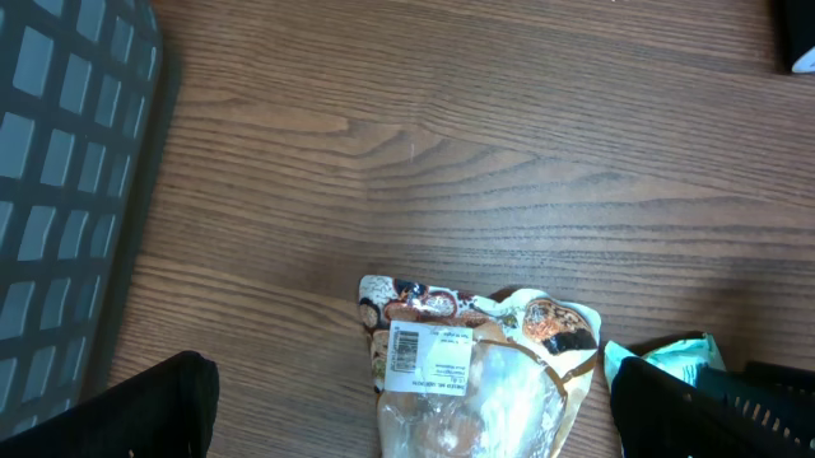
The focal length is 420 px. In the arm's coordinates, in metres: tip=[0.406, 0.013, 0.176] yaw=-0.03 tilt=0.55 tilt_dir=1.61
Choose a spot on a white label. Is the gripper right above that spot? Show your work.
White label: pixel (428, 349)
Going straight down, the gripper lands at: (418, 309)
Gap right in the image ≈ 0.007 m
Gap up in the image ≈ -0.022 m
Image right, in the arm's axes = (cos(yaw), sin(yaw)) = (cos(-0.03), sin(-0.03)) = (1.000, -0.030)
Image up, in the arm's axes = (-sin(yaw), cos(yaw)) = (0.030, 1.000)
Move = gap right · image right + gap up · image up = 0.007 · (1.000, -0.030) + (-0.022) · (0.030, 1.000) = (0.006, -0.022) m
New position = tip + move = (0.406, 0.013) + (0.006, -0.022) = (0.412, -0.009) m
Length of the move = √(0.006² + (-0.022)²) = 0.023 m
Lined up (within 0.02 m)? 0.023 ≥ 0.02, so no
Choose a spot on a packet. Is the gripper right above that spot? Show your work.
Packet: pixel (481, 361)
Going straight down, the gripper lands at: (418, 309)
Gap right in the image ≈ 0.039 m
Gap up in the image ≈ -0.031 m
Image right, in the arm's axes = (cos(yaw), sin(yaw)) = (cos(-0.03), sin(-0.03)) = (1.000, -0.030)
Image up, in the arm's axes = (-sin(yaw), cos(yaw)) = (0.030, 1.000)
Move = gap right · image right + gap up · image up = 0.039 · (1.000, -0.030) + (-0.031) · (0.030, 1.000) = (0.038, -0.032) m
New position = tip + move = (0.406, 0.013) + (0.038, -0.032) = (0.444, -0.019) m
Length of the move = √(0.038² + (-0.032)²) = 0.050 m
Lined up (within 0.02 m)? 0.050 ≥ 0.02, so no
